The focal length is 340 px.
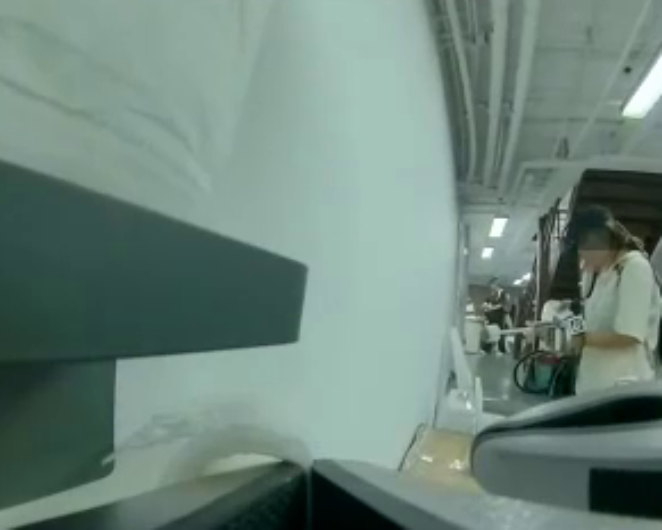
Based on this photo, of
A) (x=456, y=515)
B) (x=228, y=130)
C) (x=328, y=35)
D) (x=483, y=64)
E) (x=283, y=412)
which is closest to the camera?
(x=456, y=515)

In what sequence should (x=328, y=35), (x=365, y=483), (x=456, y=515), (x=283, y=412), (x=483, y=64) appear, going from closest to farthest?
(x=456, y=515), (x=365, y=483), (x=283, y=412), (x=328, y=35), (x=483, y=64)

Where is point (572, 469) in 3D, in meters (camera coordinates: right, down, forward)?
(0.085, 0.068, 0.096)

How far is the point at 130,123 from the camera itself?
0.129 metres

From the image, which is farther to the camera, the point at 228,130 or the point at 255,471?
the point at 228,130

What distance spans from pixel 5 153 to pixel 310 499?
0.498 ft

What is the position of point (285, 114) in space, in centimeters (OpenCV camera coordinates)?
(-3.4, -11.9, 25.8)

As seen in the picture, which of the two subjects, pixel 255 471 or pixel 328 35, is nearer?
pixel 255 471

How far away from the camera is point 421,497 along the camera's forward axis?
7.4 cm

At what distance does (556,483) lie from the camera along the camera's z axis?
10.1 cm

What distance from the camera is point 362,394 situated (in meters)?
0.478

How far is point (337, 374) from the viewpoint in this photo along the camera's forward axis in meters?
0.384

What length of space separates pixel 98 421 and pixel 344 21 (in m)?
0.482

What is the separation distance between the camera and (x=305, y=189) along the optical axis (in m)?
0.295

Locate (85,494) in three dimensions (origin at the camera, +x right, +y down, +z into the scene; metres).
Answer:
(-0.105, 0.101, 0.109)

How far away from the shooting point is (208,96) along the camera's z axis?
0.572 ft

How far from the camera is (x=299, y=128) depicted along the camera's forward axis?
28.1cm

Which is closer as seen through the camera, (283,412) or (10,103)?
(10,103)

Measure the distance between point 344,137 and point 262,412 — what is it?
303 mm

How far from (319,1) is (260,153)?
230 millimetres

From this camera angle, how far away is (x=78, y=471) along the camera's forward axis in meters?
0.102

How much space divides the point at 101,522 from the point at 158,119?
15.8 centimetres

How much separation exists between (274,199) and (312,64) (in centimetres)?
15.7
